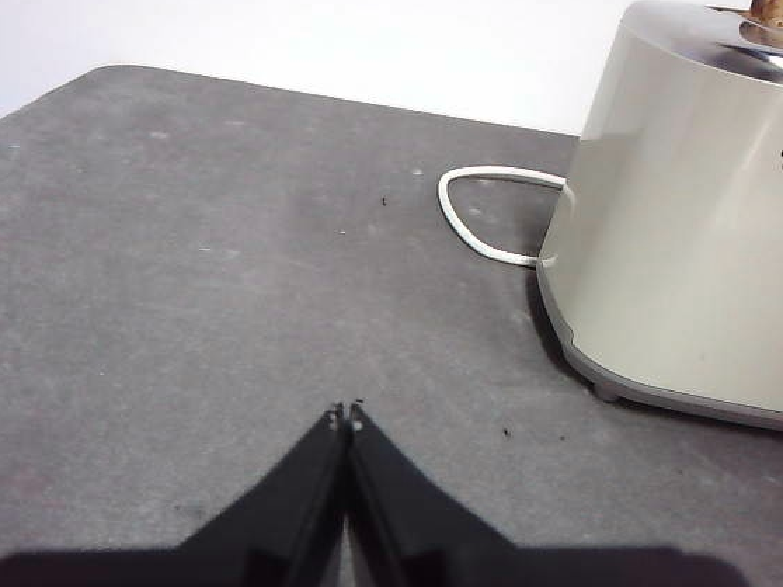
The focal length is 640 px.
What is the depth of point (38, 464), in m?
0.257
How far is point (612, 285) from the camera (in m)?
0.310
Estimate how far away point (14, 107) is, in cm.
75.7
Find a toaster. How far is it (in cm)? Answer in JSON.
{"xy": [685, 212], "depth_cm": 27.5}
